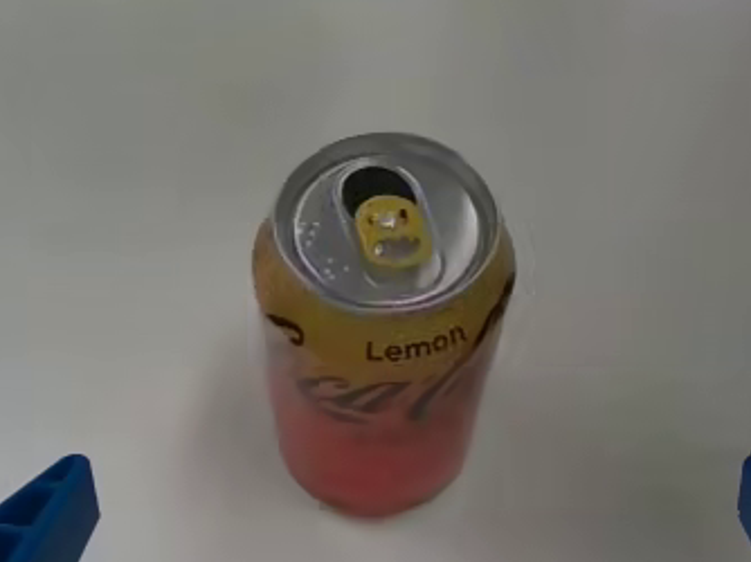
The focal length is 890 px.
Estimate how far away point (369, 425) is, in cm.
23.1
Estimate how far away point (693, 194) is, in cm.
39.3
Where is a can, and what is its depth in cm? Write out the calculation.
Pixel: (383, 300)
Endpoints: (266, 340), (505, 307)
Span in pixels = √((505 - 266)² + (340 - 307)²) = 241 px
True span ≈ 6.0 cm
Depth = focal length × true span / span in pixels = 890 × 6.0 / 241 = 22.2 cm
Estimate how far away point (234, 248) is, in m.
0.36
